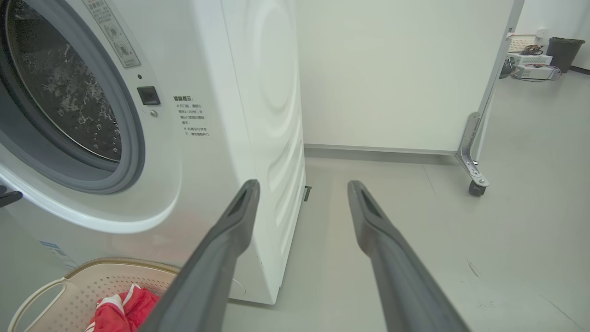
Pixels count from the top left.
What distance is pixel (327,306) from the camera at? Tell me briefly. Looking through the camera, pixel (327,306) is about 20.4 inches away.
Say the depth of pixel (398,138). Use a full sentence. Relative to the camera, pixel (398,138) sits at a depth of 35.1 inches.
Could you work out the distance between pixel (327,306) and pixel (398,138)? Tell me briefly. From pixel (327,306) to pixel (398,138) it is 26.9 inches.
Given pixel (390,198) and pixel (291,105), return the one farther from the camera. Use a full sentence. In terms of distance to the camera, between pixel (390,198) and pixel (291,105) the larger belongs to pixel (390,198).
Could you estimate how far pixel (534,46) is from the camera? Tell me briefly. Looking through the camera, pixel (534,46) is about 88.9 inches away.
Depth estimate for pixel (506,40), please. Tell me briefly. From the lens, pixel (506,40) is about 25.4 inches away.
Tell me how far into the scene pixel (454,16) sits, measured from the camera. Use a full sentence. From the viewpoint of this photo, pixel (454,16) is 25.2 inches away.
